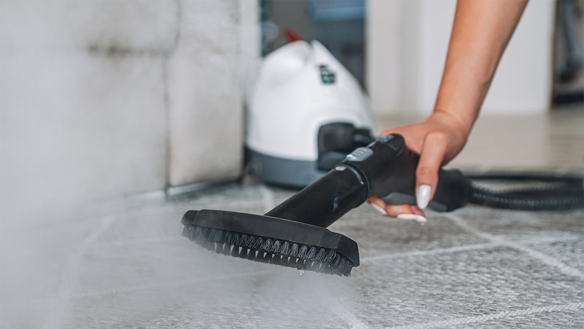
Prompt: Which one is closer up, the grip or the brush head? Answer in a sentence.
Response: The brush head is in front.

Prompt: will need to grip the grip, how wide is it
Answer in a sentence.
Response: My estimate is 2.2 inches.

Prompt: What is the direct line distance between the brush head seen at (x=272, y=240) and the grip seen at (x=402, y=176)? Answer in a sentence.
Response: I'd say 9.1 inches.

